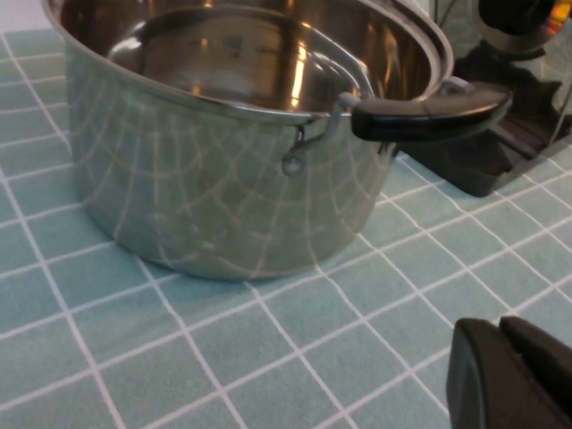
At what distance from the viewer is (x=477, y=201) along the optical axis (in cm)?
45.1

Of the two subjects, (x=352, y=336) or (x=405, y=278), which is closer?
(x=352, y=336)

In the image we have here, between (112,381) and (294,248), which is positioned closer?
(112,381)

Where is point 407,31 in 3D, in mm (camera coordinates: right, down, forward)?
(85, -130, 372)

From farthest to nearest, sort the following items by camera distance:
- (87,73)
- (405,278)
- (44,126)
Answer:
1. (44,126)
2. (405,278)
3. (87,73)

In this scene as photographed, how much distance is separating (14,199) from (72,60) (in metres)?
0.125

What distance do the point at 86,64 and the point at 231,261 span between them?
0.427 ft

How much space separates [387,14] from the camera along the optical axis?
1.268ft

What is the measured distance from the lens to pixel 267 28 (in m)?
0.428

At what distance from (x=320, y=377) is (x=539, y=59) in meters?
0.348

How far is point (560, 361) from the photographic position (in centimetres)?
9.1

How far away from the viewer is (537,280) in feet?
1.277

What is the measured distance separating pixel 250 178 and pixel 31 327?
140mm

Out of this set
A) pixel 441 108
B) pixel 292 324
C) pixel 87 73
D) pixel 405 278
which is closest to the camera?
pixel 441 108

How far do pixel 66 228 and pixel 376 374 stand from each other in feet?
0.689

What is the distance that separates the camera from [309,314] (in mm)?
327

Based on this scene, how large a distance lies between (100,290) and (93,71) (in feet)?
0.408

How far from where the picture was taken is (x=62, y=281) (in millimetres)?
312

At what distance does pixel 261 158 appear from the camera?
0.861 ft

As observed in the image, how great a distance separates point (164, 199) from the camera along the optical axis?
28.9 cm

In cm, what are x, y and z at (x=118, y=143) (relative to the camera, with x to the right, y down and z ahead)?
(-8.5, -4.1, 28.1)

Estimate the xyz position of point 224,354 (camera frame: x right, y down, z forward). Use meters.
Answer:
(-0.032, 0.073, 0.295)

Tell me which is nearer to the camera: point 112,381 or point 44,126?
point 112,381
